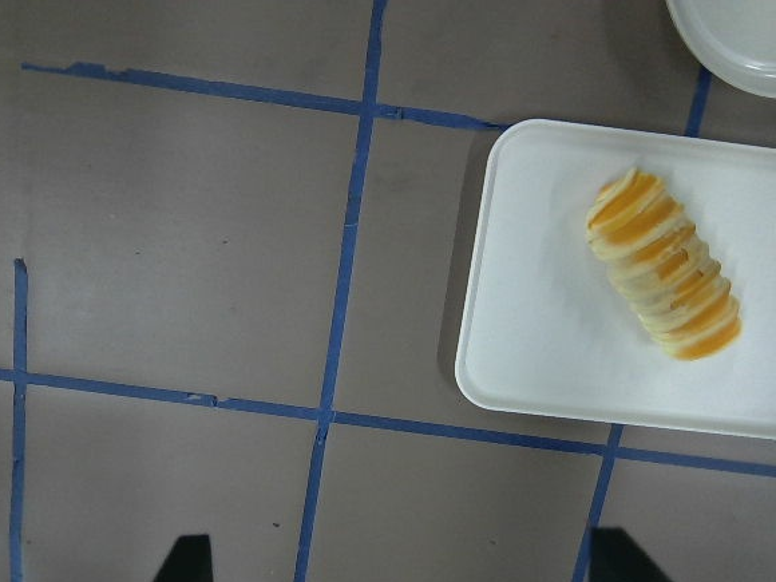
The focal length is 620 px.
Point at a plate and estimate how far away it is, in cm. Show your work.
Pixel: (551, 345)
Endpoints: (613, 422), (643, 133)
Span in pixels = sqrt((643 - 613)^2 + (422 - 133)^2) = 291 px
Actual span ≈ 22.3 cm
Depth = focal length * actual span / span in pixels = 620 * 22.3 / 291 = 47.5 cm
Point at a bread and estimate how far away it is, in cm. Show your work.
Pixel: (640, 232)
Endpoints: (608, 184), (715, 351)
Span in pixels = sqrt((715 - 608)^2 + (351 - 184)^2) = 198 px
Actual span ≈ 14.7 cm
Depth = focal length * actual span / span in pixels = 620 * 14.7 / 198 = 46.0 cm
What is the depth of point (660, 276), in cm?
43.4
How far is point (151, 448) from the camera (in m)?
0.508
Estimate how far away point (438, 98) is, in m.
0.448
